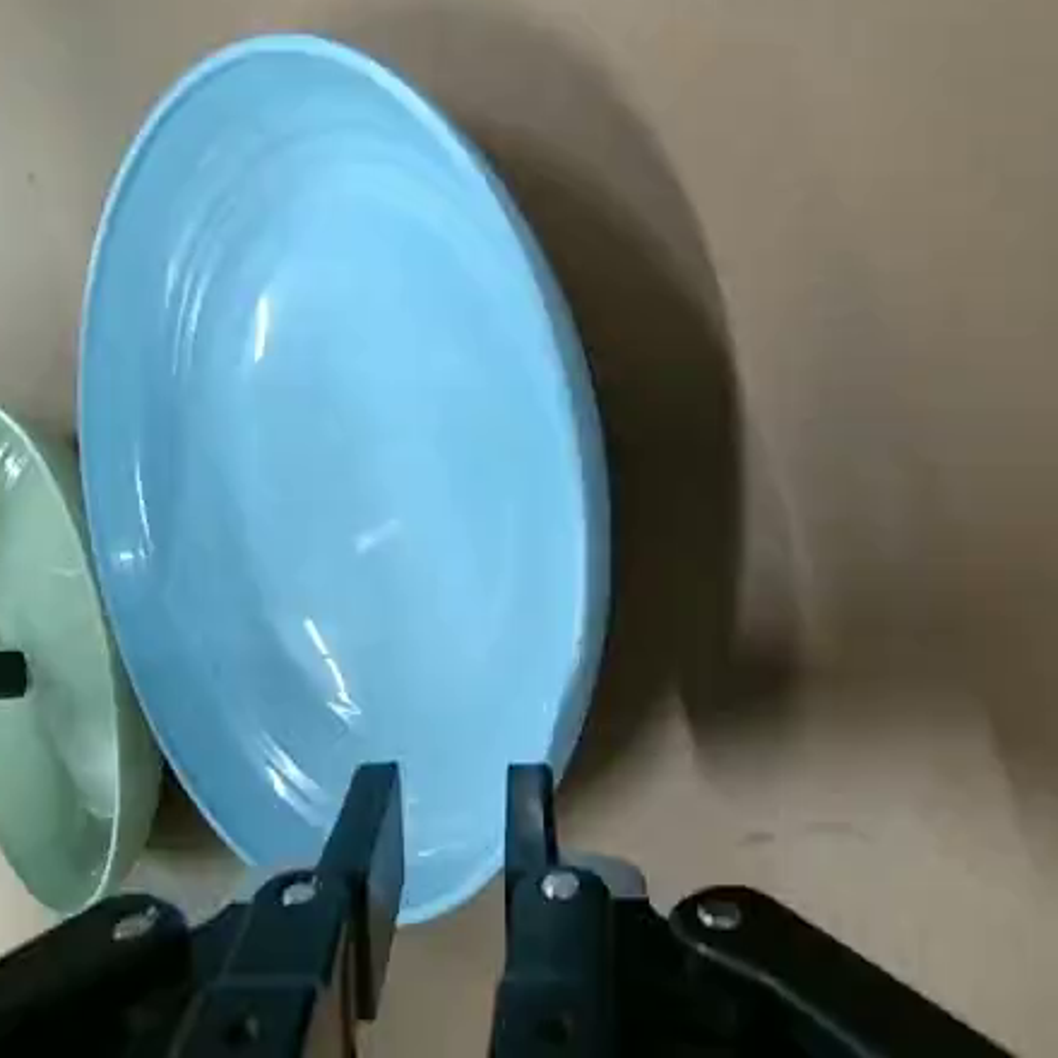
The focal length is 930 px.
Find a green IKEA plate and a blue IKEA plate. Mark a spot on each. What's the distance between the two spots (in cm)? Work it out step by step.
Green IKEA plate: at (63, 768), depth ≈ 37.3 cm
Blue IKEA plate: at (342, 434), depth ≈ 22.3 cm
Gap in the image plane ≈ 18.8 cm
Depth gap = 37.3 − 22.3 = 15.0 cm
Straight-line distance = √(gap in the image plane² + depth gap²) = √(18.8² + 15.0²) = 24.1 cm
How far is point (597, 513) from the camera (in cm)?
15.0
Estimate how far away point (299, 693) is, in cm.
24.6
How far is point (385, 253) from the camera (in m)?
0.20
